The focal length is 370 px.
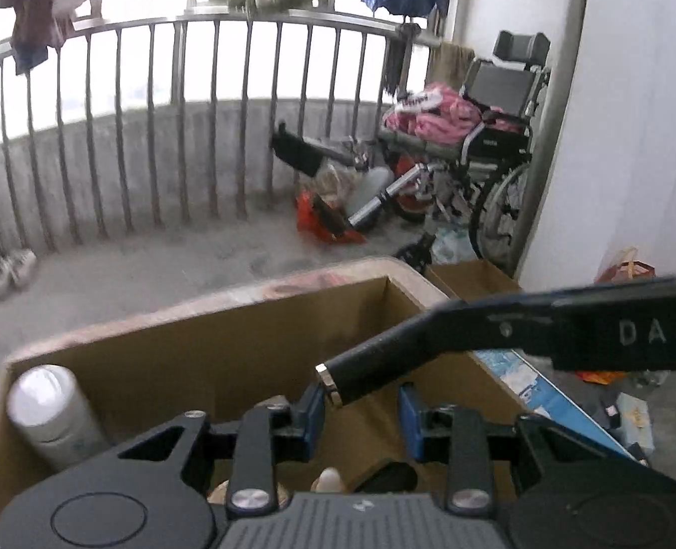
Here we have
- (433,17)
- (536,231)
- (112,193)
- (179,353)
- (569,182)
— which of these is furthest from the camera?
(433,17)

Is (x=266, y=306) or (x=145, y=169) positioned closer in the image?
(x=266, y=306)

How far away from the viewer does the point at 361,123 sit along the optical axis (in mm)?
1949

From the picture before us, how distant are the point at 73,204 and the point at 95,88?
0.57 metres

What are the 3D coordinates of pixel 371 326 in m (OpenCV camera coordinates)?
(0.031, 0.047, 0.336)

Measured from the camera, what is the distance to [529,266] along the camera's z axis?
1235mm

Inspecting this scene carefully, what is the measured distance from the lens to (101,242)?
5.153 ft

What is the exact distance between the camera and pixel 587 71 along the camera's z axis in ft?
2.78

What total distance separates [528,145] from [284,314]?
1478 mm

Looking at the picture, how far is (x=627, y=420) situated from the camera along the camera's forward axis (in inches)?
29.88

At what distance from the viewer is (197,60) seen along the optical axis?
4.699 ft

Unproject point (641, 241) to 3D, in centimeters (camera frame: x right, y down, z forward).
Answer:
(104.6, -13.9, 96.9)

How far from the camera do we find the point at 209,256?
1523 mm

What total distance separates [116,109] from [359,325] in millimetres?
1685

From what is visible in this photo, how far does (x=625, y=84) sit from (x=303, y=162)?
114.5 cm

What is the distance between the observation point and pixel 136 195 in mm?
1629

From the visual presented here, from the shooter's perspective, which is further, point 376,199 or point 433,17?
point 433,17

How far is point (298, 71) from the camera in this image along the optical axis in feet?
5.43

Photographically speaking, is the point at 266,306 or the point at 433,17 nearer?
the point at 266,306

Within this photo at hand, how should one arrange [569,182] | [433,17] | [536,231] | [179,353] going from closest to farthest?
[179,353], [569,182], [536,231], [433,17]

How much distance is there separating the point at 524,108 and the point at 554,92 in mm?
324

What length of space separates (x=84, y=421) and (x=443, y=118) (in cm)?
138.1

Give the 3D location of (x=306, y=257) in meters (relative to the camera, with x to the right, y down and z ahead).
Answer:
(-0.135, -0.073, 1.579)
